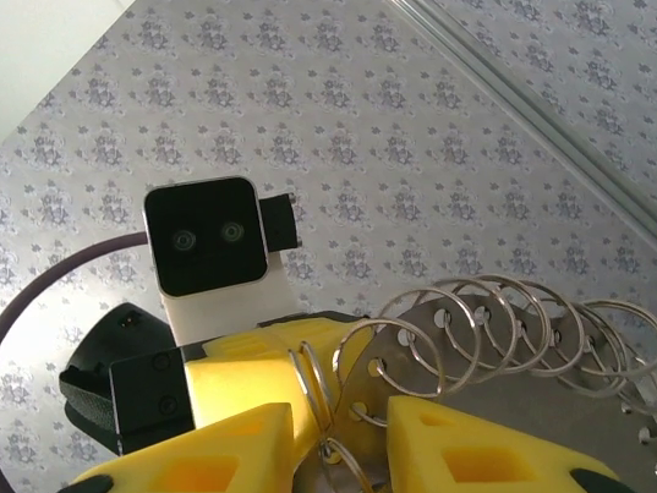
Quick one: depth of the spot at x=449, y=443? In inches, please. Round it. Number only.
3
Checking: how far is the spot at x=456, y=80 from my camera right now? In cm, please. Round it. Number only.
74
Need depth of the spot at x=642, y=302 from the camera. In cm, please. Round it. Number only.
75
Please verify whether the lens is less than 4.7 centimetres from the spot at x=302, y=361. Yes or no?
no
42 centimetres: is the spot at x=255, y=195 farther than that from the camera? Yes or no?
no
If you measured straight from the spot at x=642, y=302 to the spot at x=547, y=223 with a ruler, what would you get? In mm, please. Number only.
203
